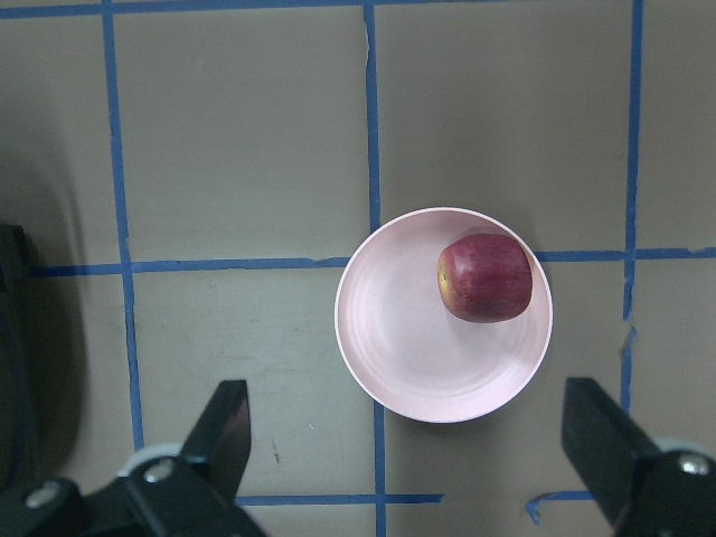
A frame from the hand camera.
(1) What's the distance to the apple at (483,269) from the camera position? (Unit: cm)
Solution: about 41.8 cm
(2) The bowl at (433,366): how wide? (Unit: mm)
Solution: about 197 mm
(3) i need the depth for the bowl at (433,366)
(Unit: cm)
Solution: about 50.2 cm
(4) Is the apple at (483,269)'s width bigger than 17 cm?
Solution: no
